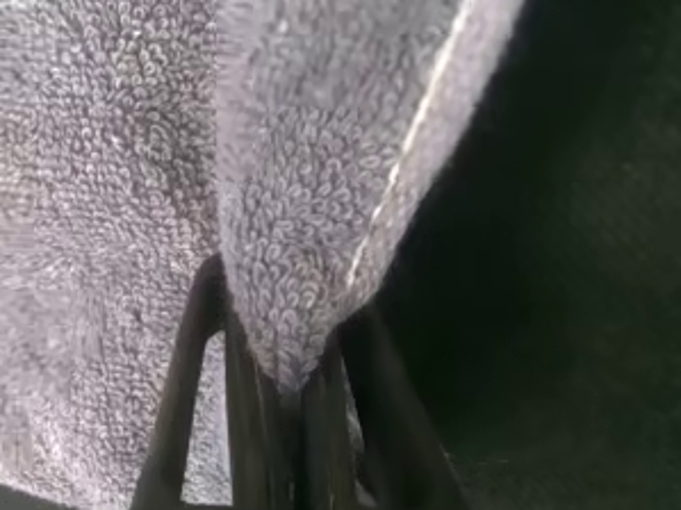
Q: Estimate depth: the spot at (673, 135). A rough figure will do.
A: 12 centimetres
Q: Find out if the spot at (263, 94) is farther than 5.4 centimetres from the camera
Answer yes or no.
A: yes
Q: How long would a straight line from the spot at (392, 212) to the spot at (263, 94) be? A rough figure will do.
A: 3 centimetres
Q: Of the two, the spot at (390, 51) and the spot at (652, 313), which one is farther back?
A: the spot at (652, 313)
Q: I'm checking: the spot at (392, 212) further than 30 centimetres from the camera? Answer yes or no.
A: no
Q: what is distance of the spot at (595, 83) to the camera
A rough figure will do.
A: 12 centimetres
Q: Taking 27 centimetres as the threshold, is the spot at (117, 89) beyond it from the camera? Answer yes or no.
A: no
